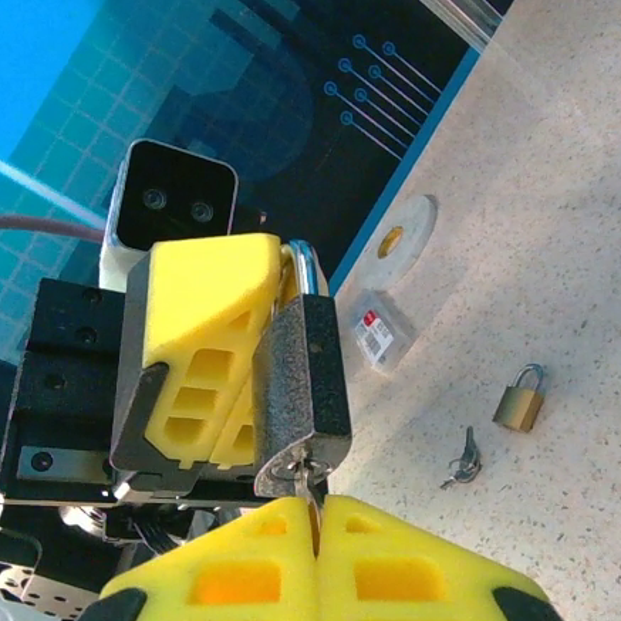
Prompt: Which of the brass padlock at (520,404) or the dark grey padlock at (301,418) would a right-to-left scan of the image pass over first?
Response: the brass padlock

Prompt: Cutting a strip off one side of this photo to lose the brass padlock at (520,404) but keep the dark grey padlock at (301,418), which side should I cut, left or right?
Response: right

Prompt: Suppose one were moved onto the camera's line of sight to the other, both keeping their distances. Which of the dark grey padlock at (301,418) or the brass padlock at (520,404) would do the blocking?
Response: the dark grey padlock

